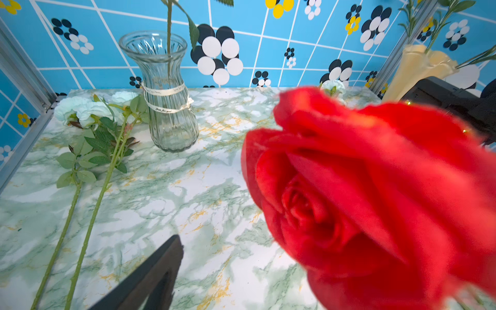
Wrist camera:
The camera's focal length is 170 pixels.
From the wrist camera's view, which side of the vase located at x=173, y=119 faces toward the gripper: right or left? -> Right.
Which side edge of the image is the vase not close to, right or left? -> Right.
